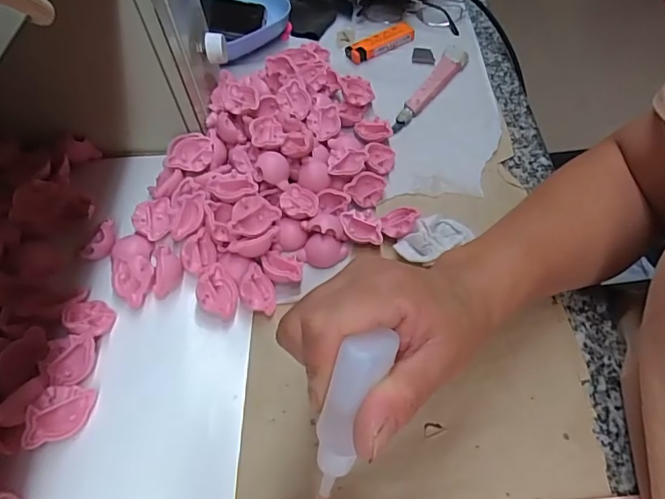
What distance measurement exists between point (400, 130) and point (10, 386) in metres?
0.340

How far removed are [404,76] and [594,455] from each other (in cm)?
37.5

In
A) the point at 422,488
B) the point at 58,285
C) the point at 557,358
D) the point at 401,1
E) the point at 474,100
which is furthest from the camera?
the point at 401,1

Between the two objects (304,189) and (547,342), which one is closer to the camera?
(547,342)

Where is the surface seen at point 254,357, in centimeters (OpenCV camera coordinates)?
(-5.0, 7.1, 34.6)

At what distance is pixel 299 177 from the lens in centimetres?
39.6

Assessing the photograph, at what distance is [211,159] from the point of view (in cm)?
40.2

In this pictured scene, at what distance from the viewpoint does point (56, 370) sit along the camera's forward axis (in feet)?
1.071

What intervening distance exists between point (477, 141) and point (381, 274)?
265 mm

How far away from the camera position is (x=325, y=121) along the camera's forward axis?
0.425 meters

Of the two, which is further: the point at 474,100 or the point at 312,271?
the point at 474,100

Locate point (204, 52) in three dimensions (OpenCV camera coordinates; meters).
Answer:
(-0.107, -0.169, 0.419)

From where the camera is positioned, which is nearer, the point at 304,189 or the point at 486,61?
the point at 304,189

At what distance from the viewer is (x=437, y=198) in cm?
40.9

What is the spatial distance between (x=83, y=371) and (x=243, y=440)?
10.9 cm

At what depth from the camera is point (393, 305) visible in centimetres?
21.1

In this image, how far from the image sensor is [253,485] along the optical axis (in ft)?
1.009

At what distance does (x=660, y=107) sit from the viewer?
281mm

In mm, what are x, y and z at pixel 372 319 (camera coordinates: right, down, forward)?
(18, 28, 205)

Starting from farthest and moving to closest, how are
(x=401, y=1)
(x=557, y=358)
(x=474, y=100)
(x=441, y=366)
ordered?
(x=401, y=1)
(x=474, y=100)
(x=557, y=358)
(x=441, y=366)

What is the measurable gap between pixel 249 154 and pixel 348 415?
25.5 cm

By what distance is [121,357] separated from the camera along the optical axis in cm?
33.8

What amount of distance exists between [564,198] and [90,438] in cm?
33.0
